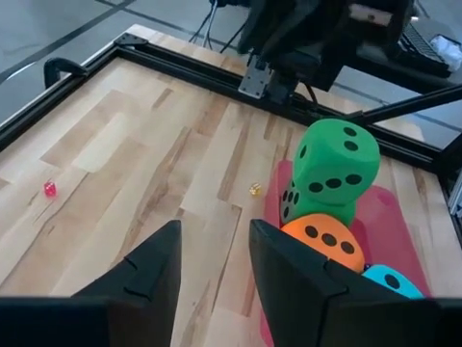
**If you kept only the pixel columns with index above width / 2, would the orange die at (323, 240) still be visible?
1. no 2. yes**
2. yes

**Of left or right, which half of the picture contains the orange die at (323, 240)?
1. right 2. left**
1. right

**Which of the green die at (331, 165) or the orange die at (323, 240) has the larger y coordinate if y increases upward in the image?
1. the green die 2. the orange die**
1. the green die

